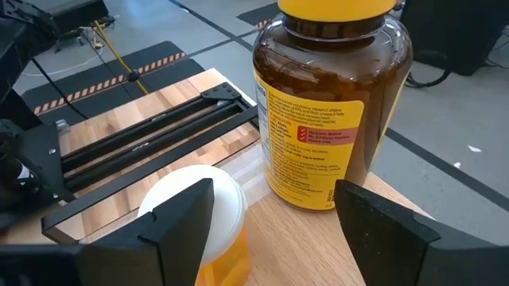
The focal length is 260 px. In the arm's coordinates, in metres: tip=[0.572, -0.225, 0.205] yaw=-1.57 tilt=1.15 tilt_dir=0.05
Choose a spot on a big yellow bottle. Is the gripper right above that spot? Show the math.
Big yellow bottle: at (332, 51)
Going straight down, the gripper lands at: (282, 251)
Offset right in the picture ≈ 0.026 m
Offset up in the picture ≈ 0.031 m
Picture right, in the arm's axes = (cos(yaw), sin(yaw)) = (cos(-1.57), sin(-1.57)) = (0.001, -1.000)
Picture up, in the arm's axes = (-sin(yaw), cos(yaw)) = (1.000, 0.001)
Move = offset right * picture right + offset up * picture up = 0.026 * (0.001, -1.000) + 0.031 * (1.000, 0.001) = (0.031, -0.026) m
Goal = tip + move = (0.572, -0.225) + (0.031, -0.026) = (0.603, -0.251) m
Distance to move = sqrt(0.031^2 + (-0.026)^2) = 0.040 m
Lined up (within 0.02 m)? 0.040 >= 0.02, so no
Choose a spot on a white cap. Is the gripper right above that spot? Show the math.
White cap: at (231, 205)
Going straight down, the gripper lands at: (282, 251)
Offset right in the picture ≈ -0.020 m
Offset up in the picture ≈ -0.006 m, after correcting for the viewing angle (in raw pixels, the point is above the landing spot)
Picture right, in the arm's axes = (cos(yaw), sin(yaw)) = (cos(-1.57), sin(-1.57)) = (0.001, -1.000)
Picture up, in the arm's axes = (-sin(yaw), cos(yaw)) = (1.000, 0.001)
Move = offset right * picture right + offset up * picture up = -0.020 * (0.001, -1.000) + (-0.006) * (1.000, 0.001) = (-0.006, 0.020) m
Goal = tip + move = (0.572, -0.225) + (-0.006, 0.020) = (0.566, -0.205) m
Distance to move = sqrt((-0.006)^2 + 0.020^2) = 0.021 m
Lined up (within 0.02 m)? 0.021 >= 0.02, so no
